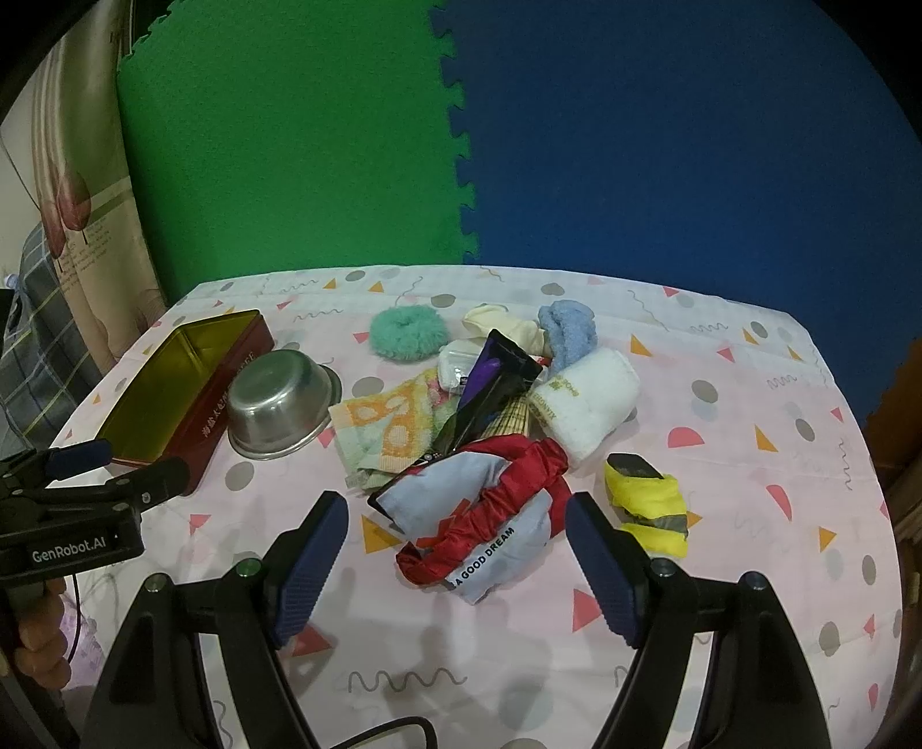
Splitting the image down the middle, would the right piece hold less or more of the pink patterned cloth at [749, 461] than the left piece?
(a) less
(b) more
b
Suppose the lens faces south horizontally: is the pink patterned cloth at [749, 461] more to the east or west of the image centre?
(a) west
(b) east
a
